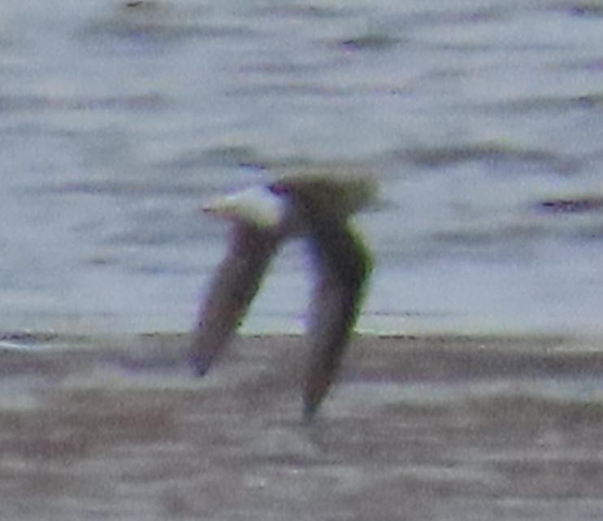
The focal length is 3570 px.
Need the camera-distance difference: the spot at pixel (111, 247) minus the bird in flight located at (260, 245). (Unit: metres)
about 0.90 meters

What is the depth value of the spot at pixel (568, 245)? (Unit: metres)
about 4.54 meters

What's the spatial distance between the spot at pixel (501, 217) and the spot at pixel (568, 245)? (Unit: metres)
about 0.18 meters

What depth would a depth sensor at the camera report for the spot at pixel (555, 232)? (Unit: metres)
about 4.61 meters

